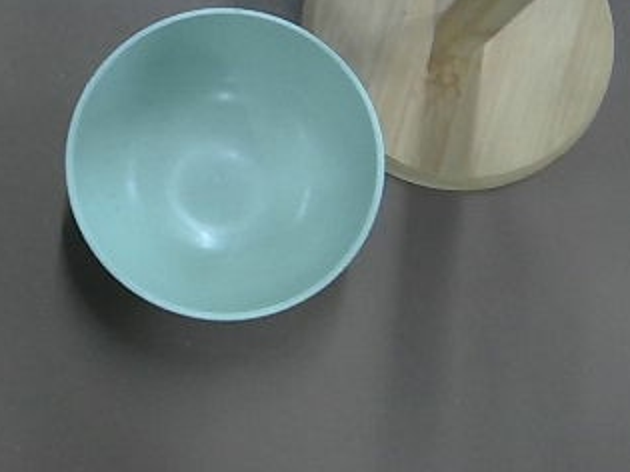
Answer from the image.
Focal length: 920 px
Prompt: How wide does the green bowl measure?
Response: roughly 13.4 centimeters

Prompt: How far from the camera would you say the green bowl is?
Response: The green bowl sits about 43.8 centimeters away.

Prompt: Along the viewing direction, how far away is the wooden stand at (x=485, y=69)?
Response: Around 44.4 centimeters.

